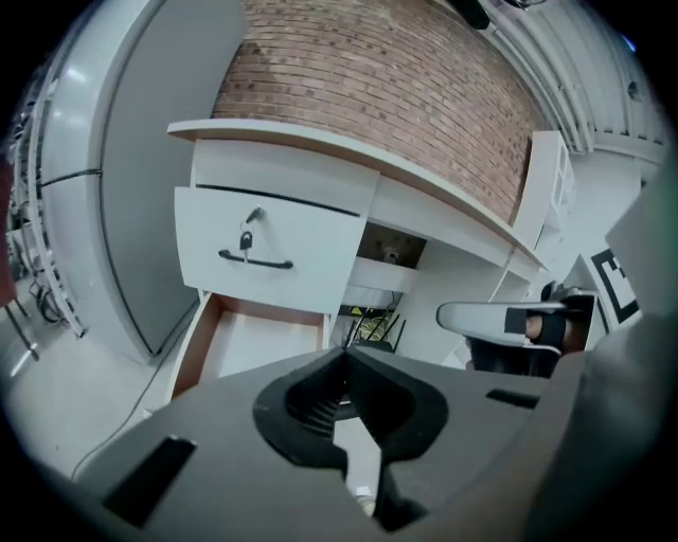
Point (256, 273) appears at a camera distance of 9 inches.
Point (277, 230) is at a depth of 8 inches.
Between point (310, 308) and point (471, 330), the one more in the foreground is point (471, 330).
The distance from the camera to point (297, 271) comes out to 10 inches.
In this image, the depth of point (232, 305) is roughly 15 inches.
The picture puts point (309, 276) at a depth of 10 inches.
